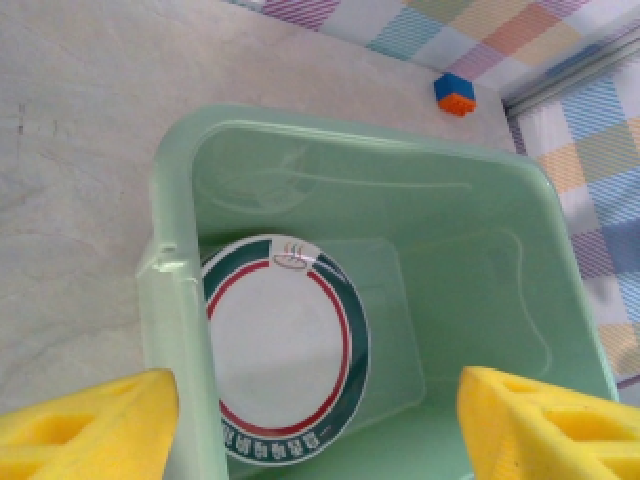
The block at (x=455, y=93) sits 63 cm from the camera.
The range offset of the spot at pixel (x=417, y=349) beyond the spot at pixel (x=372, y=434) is 8 cm.
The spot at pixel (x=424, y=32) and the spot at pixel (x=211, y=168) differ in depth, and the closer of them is the spot at pixel (x=211, y=168).
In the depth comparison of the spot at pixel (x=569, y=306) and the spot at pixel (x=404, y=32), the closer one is the spot at pixel (x=569, y=306).
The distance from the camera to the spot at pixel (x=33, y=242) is 29 cm.
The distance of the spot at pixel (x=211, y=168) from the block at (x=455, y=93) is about 55 cm.
